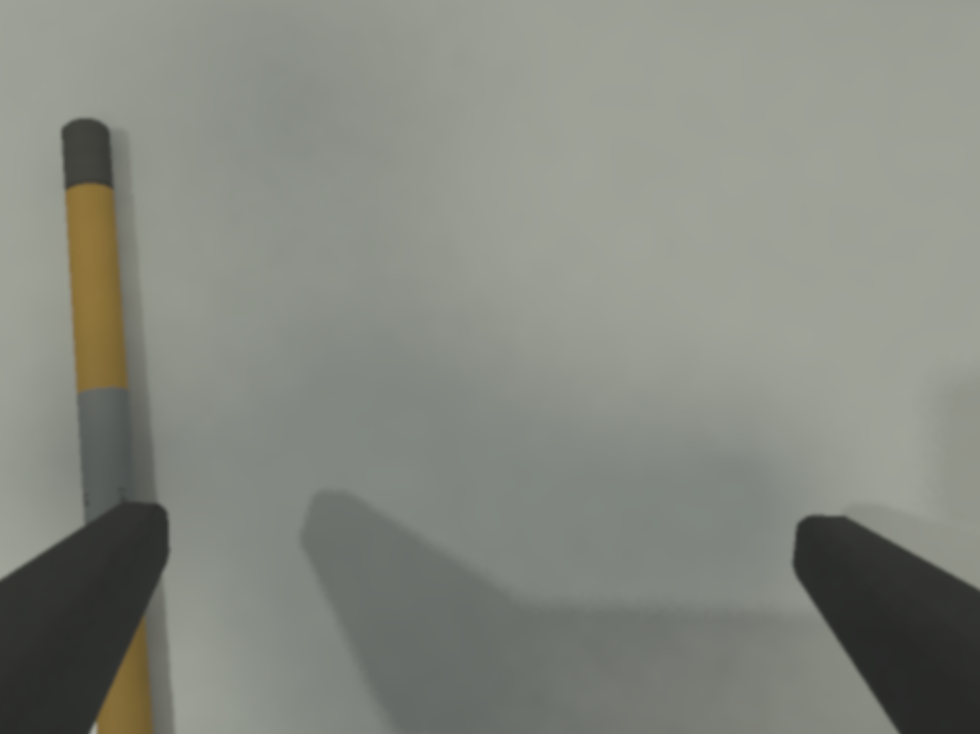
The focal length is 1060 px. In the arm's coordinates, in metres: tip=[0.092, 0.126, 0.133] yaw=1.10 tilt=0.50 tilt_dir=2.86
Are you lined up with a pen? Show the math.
Pen: pixel (105, 416)
Going straight down, the gripper lands at: (489, 550)
Error right in the picture ≈ -0.065 m
Error up in the picture ≈ 0.022 m
Picture right, in the arm's axes = (cos(yaw), sin(yaw)) = (cos(1.10), sin(1.10)) = (0.454, 0.891)
Picture up, in the arm's axes = (-sin(yaw), cos(yaw)) = (-0.891, 0.454)
Move = error right * picture right + error up * picture up = -0.065 * (0.454, 0.891) + 0.022 * (-0.891, 0.454) = (-0.049, -0.048) m
Target = tip + move = (0.092, 0.126) + (-0.049, -0.048) = (0.043, 0.078) m
Length of the move = sqrt((-0.049)^2 + (-0.048)^2) = 0.069 m
Lined up (within 0.02 m)? 0.069 >= 0.02, so no
